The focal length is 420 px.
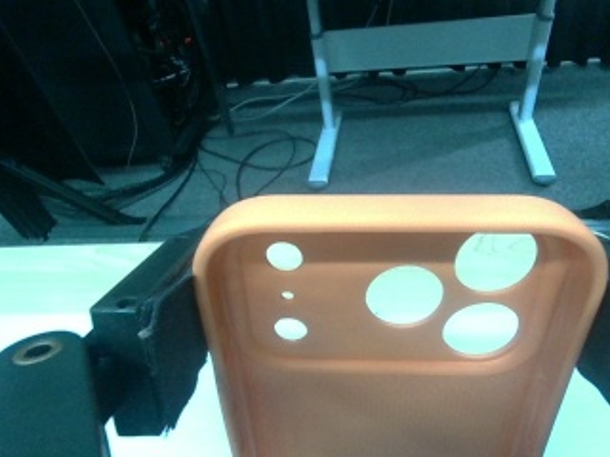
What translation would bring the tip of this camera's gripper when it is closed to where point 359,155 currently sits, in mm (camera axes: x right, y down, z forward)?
(192, -288, 1471)

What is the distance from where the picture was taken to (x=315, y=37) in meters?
1.430

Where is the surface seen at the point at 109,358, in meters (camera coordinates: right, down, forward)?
(-0.032, 0.021, 0.071)

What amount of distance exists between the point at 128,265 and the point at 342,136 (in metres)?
1.386

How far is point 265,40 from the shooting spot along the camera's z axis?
1972mm

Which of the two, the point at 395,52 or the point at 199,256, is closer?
the point at 199,256

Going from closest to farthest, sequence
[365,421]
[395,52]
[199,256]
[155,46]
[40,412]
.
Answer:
[40,412] < [199,256] < [365,421] < [395,52] < [155,46]

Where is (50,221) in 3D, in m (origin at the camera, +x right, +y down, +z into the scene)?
(-0.873, -0.023, 1.506)

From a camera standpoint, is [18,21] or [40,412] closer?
[40,412]

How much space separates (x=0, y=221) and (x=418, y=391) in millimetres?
1825

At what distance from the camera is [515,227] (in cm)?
6.9

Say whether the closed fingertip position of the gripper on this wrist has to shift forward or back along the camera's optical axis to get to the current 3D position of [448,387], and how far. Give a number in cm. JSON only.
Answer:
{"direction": "back", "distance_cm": 1.9}

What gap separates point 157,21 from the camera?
1683mm

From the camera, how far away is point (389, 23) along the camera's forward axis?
1.681 metres

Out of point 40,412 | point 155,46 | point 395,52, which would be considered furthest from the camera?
point 155,46

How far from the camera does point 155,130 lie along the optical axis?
4.994ft

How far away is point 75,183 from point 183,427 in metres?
1.508

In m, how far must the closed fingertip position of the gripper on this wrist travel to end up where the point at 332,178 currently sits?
1.411

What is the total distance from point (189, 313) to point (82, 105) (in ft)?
5.007

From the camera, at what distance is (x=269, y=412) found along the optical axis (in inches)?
4.08

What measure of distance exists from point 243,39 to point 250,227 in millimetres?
2118

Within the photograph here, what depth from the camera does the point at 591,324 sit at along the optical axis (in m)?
0.076

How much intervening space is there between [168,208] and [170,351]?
60.08 inches

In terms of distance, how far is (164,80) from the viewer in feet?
5.236

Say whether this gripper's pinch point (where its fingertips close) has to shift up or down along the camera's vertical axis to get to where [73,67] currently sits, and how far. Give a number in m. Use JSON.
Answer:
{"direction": "up", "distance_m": 0.486}

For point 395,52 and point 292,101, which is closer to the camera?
point 395,52

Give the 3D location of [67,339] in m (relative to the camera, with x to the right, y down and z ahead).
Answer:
(-0.037, 0.018, 0.068)
